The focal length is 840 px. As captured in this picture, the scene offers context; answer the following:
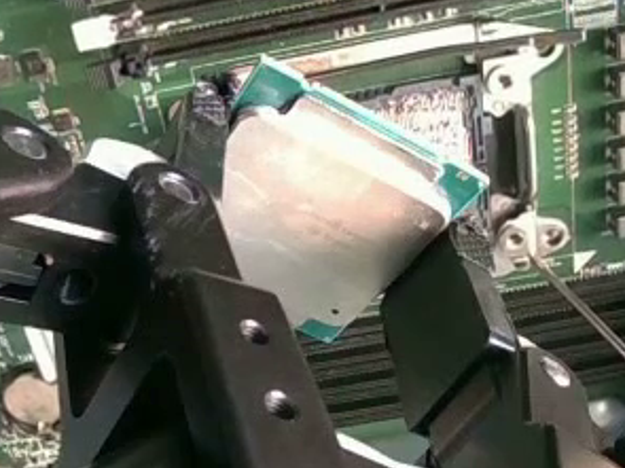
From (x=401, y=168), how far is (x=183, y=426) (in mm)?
71

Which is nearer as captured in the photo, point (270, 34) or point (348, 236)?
point (348, 236)

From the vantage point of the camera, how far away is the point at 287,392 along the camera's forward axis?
3.30 inches

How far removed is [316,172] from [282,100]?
0.013m

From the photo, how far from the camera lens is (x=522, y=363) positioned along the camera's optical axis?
12.0 centimetres

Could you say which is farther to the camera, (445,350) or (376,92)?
(376,92)

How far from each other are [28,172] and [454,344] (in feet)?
0.228

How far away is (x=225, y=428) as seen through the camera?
0.076m

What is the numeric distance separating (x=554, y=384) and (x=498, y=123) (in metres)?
0.120

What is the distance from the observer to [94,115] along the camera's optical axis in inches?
8.60

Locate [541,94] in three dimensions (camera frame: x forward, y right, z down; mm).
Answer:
(225, 60, -37)

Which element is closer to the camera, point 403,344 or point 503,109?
point 403,344

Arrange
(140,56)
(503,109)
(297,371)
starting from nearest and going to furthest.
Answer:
(297,371)
(140,56)
(503,109)

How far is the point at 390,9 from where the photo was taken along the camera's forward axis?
8.25 inches

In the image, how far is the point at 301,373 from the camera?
8.8 centimetres

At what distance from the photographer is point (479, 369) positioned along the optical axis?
12.7 centimetres

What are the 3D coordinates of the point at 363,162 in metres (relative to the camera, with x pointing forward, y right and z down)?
(0.139, 0.008, -0.012)

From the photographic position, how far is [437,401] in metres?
0.130

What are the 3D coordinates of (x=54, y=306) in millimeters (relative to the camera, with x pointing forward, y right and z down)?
(111, -35, 10)

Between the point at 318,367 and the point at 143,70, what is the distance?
107 millimetres

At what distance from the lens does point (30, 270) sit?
10.7 centimetres

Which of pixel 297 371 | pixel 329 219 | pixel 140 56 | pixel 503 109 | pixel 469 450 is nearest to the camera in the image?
pixel 297 371
